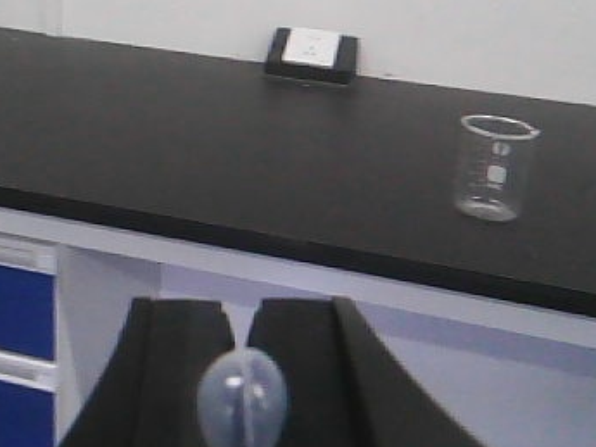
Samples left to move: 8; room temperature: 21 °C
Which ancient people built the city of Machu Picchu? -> Machu Picchu was built by the Inca.
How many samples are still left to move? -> There are 8 samples left to move.
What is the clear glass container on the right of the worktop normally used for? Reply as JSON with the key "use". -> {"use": "holding, mixing and measuring liquids"}
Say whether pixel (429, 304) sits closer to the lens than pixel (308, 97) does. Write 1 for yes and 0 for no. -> 1
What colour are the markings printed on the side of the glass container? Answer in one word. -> White
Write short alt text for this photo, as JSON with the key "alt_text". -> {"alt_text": "A gripper in front of a dark lab bench with a glass beaker on it"}
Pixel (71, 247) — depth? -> ~91.9 cm
